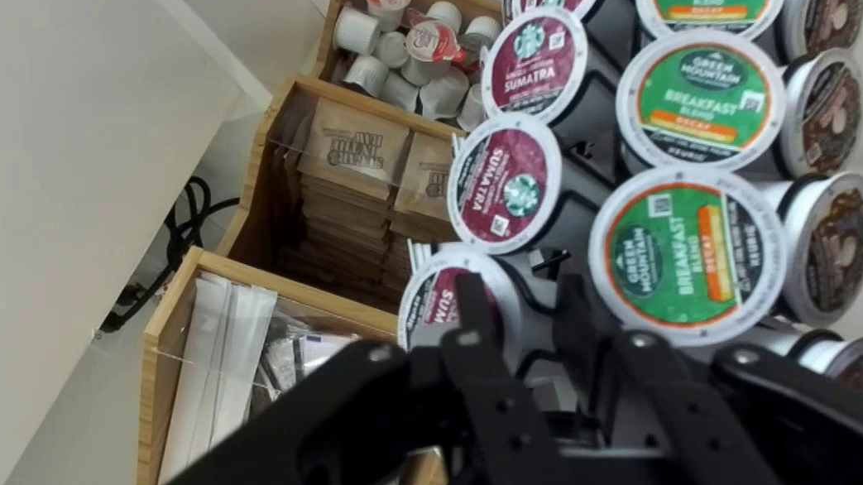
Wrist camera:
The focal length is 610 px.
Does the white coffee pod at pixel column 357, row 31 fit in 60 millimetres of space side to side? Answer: yes
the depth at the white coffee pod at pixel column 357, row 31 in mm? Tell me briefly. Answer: 452 millimetres or so.
